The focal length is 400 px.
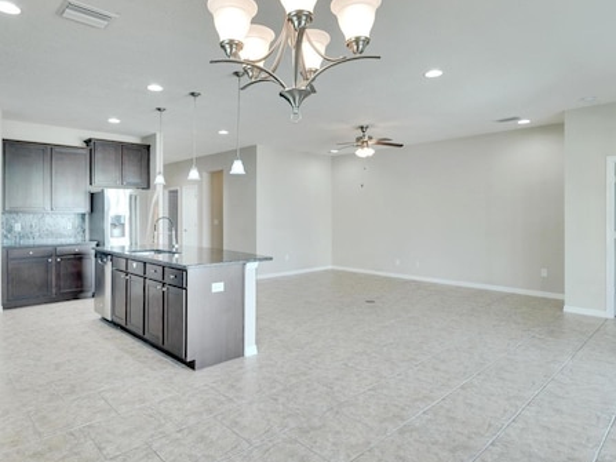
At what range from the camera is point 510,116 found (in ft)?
19.4

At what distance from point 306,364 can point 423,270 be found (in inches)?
202

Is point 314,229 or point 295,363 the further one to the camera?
point 314,229

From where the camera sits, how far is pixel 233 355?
3745mm

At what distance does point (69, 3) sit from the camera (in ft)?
8.20

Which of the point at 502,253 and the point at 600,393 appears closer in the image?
the point at 600,393

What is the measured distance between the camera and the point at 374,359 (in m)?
3.82

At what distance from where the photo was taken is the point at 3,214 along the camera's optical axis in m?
5.67

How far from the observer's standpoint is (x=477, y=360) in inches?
151

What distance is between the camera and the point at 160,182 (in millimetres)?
5762

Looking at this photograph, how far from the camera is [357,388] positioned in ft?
10.5

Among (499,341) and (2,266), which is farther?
(2,266)

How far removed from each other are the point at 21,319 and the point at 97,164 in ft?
8.62

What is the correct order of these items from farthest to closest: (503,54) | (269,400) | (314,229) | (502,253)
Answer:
(314,229) > (502,253) > (503,54) > (269,400)

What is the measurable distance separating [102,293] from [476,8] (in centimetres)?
487

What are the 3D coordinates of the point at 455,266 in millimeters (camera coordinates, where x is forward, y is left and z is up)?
(7772, -2794, -668)

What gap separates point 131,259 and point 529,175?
634 cm

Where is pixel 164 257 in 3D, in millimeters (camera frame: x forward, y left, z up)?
(4033, 1486, -266)

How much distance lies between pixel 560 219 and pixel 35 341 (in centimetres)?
745

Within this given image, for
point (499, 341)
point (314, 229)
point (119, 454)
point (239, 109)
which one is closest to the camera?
point (119, 454)

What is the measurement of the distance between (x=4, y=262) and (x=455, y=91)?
6321mm

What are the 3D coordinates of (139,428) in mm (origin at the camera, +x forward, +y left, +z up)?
(2518, 1072, -1247)

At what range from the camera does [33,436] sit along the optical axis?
7.85 ft
